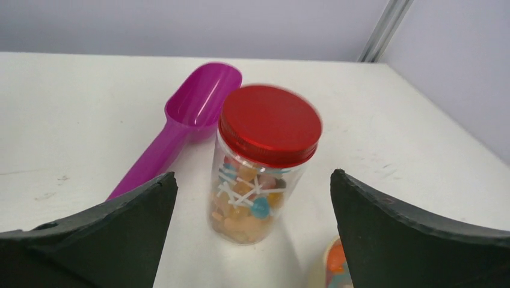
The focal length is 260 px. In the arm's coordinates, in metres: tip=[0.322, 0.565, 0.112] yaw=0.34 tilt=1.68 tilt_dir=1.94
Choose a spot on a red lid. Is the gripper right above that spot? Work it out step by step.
Red lid: at (270, 120)
Where the gripper would land: (253, 177)
Gap right in the image: about 0.006 m
Gap up in the image: about 0.025 m
Image right, in the arm's axes = (cos(yaw), sin(yaw)) = (cos(0.34), sin(0.34)) = (0.943, 0.333)
Image up, in the arm's axes = (-sin(yaw), cos(yaw)) = (-0.333, 0.943)
Move = gap right * image right + gap up * image up = 0.006 * (0.943, 0.333) + 0.025 * (-0.333, 0.943) = (-0.003, 0.026) m
Goal = tip + move = (0.322, 0.565) + (-0.003, 0.026) = (0.319, 0.591) m
Length of the move = sqrt((-0.003)^2 + 0.026^2) = 0.026 m
Lined up (within 0.02 m)? 0.026 >= 0.02, so no
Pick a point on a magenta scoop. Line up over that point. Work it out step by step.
Magenta scoop: at (193, 105)
Where the gripper would land: (253, 177)
Gap right in the image: about -0.057 m
Gap up in the image: about 0.150 m
Image right, in the arm's axes = (cos(yaw), sin(yaw)) = (cos(0.34), sin(0.34)) = (0.943, 0.333)
Image up, in the arm's axes = (-sin(yaw), cos(yaw)) = (-0.333, 0.943)
Move = gap right * image right + gap up * image up = -0.057 * (0.943, 0.333) + 0.150 * (-0.333, 0.943) = (-0.104, 0.122) m
Goal = tip + move = (0.322, 0.565) + (-0.104, 0.122) = (0.218, 0.687) m
Length of the move = sqrt((-0.104)^2 + 0.122^2) = 0.160 m
Lined up before moving (within 0.02 m)? 0.160 >= 0.02, so no
